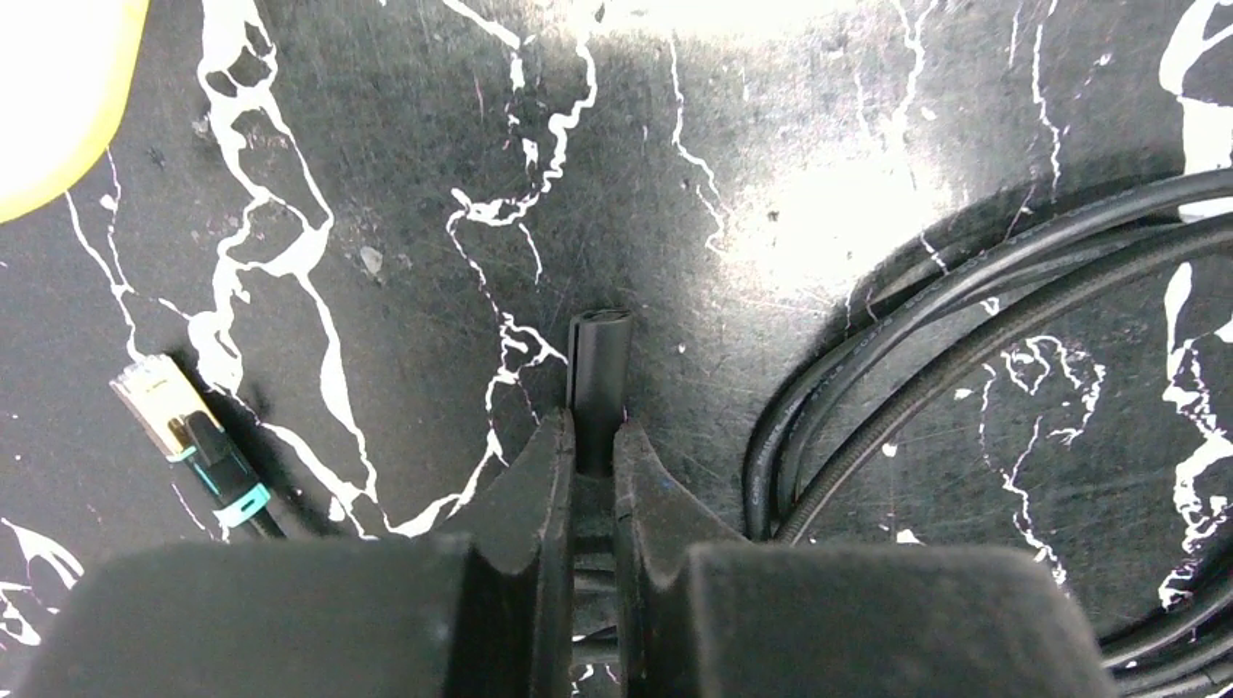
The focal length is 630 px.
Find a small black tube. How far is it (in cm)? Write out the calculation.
Pixel: (601, 327)
Edge pixels: (567, 389), (624, 393)
Apparent size = √((624 - 567)² + (393 - 389)²) = 57 px
Physical size ≈ 1.3 cm
Depth = focal length · physical size / apparent size = 630 · 1.3 / 57 = 14.4 cm
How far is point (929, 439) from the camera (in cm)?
15.3
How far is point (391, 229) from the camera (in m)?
0.134
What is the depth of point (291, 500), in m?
0.163
